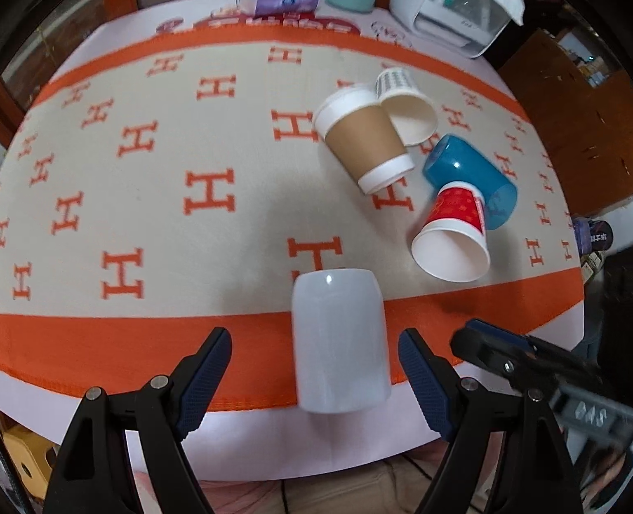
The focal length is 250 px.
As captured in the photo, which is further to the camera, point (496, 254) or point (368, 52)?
point (368, 52)

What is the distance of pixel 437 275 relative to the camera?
226 millimetres

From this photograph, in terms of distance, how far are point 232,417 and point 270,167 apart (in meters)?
0.220

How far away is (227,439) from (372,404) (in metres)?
0.124

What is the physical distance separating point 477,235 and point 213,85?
0.320 metres

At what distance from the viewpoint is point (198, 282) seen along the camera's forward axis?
186mm

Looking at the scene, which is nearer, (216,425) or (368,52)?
(216,425)

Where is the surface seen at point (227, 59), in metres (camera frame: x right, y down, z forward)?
(-0.118, -0.269, 0.252)

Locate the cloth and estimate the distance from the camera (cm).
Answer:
(156, 216), 19.0 cm

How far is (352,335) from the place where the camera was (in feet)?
0.482

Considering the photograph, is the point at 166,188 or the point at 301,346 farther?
the point at 166,188

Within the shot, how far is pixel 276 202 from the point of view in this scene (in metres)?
0.216

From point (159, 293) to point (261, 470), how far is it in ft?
0.574

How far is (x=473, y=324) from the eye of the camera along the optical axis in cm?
15.4

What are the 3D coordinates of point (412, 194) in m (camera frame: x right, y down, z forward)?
(0.102, -0.066, 0.250)

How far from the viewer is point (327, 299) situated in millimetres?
151

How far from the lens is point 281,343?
0.189 metres

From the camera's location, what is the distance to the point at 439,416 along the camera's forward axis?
64 millimetres
